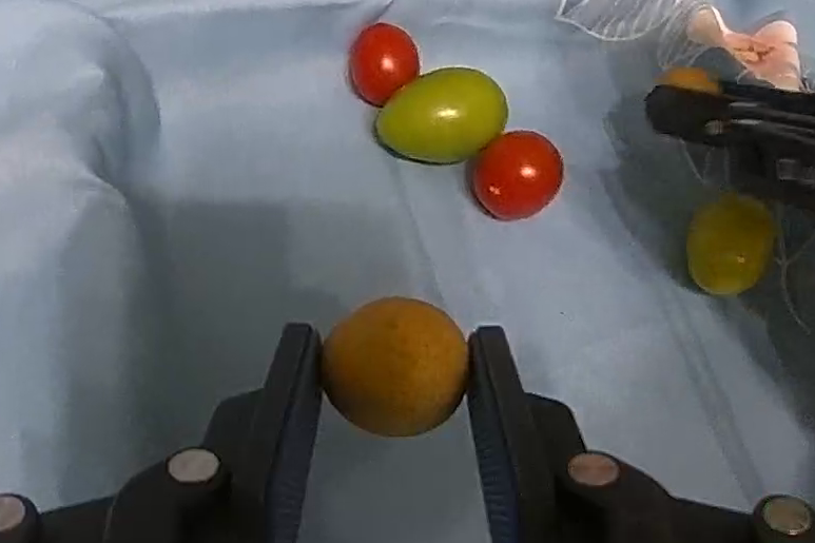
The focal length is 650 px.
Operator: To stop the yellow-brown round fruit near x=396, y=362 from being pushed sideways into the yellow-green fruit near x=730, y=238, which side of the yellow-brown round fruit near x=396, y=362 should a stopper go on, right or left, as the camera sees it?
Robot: Right
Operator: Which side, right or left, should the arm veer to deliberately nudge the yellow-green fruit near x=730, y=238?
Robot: Right
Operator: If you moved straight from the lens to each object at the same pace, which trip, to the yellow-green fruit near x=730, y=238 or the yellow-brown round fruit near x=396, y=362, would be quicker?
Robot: The yellow-brown round fruit
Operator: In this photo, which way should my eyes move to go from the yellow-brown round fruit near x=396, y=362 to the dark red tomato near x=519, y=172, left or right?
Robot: Right
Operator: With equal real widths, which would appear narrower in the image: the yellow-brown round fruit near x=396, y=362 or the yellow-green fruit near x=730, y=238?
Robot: The yellow-green fruit
